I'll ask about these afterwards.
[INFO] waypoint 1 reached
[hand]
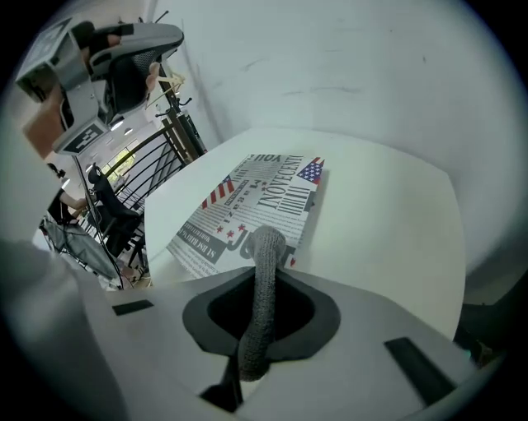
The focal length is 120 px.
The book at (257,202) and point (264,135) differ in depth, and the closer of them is the book at (257,202).
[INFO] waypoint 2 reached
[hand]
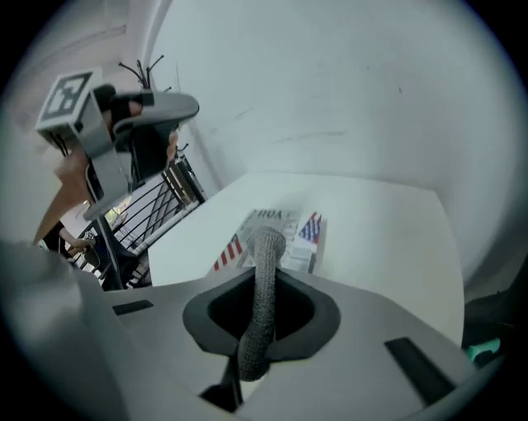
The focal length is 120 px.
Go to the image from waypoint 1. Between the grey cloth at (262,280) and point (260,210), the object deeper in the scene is point (260,210).
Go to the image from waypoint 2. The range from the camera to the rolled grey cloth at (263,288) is 8 cm.
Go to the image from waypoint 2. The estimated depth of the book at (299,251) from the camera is 19 cm.
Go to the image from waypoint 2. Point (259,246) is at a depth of 11 cm.
